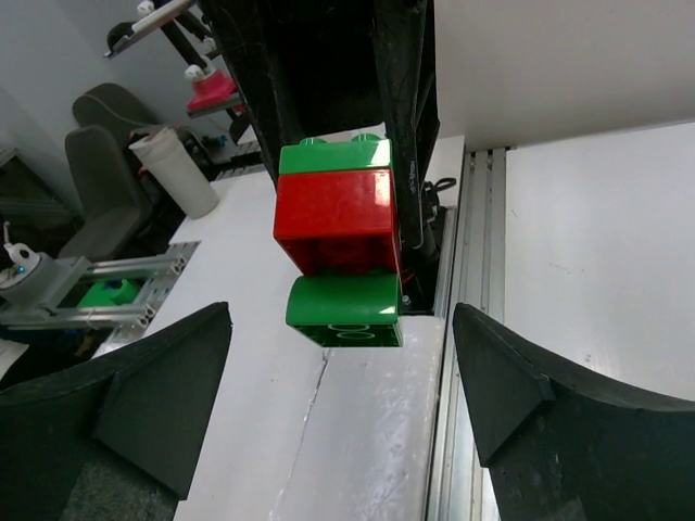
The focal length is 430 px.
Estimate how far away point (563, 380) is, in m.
0.079
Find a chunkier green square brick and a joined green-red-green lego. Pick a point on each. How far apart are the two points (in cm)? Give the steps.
Chunkier green square brick: pixel (341, 312), depth ≈ 12.1 cm
Joined green-red-green lego: pixel (367, 151), depth ≈ 11.7 cm
Difference in the image plane ≈ 4.5 cm
Depth difference = 12.1 - 11.7 = 0.4 cm
Distance = √(difference in the image plane² + depth difference²) = √(4.5² + 0.4²) = 4.5 cm
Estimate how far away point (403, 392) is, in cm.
48.0
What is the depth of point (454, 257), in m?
0.597
